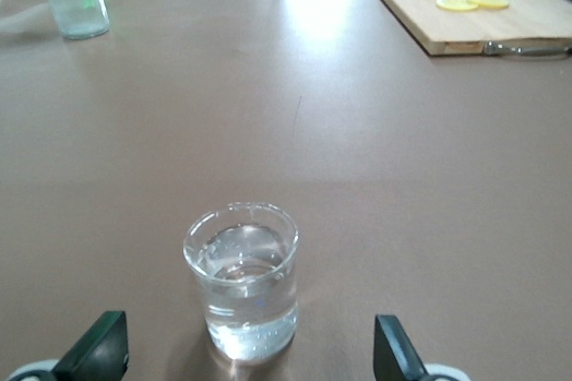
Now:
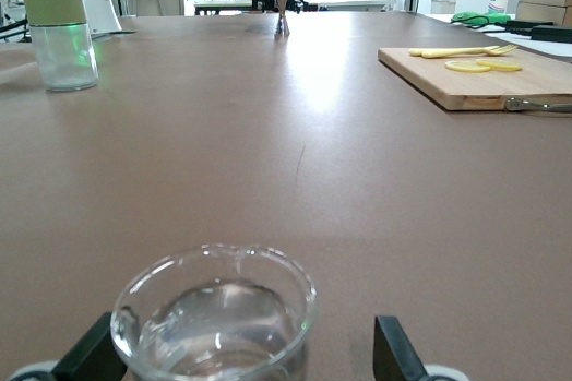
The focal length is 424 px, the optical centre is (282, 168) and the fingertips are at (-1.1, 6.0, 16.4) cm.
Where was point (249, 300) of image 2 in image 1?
[259, 235]
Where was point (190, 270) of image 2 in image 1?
[223, 219]
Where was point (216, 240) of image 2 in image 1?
[229, 189]
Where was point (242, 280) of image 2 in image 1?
[254, 223]
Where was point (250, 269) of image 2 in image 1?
[259, 216]
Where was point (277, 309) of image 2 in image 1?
[276, 240]
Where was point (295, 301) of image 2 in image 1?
[287, 237]
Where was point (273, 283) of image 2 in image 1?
[274, 225]
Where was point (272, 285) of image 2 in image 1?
[273, 227]
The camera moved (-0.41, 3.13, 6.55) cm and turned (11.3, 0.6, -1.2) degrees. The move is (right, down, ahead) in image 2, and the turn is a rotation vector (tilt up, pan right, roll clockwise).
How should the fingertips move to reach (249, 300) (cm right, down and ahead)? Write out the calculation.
In image 1: (259, 235)
Lens distortion: small, but the parallax is too slight for a reliable depth
Depth by eye ≈ 17.2 cm
Right of the camera = (x - centre x) · depth / focal length = (249 - 282) · 17.2 / 424 = -1.3 cm
Down from the camera = (y - centre y) · depth / focal length = (300 - 168) · 17.2 / 424 = 5.4 cm
Offset = (right, down, depth) - fingertips = (-1.3, 5.4, 17.2) - (-1.1, 6.0, 16.4) = (-0.2, -0.6, 0.8) cm
Between the fingers? maybe
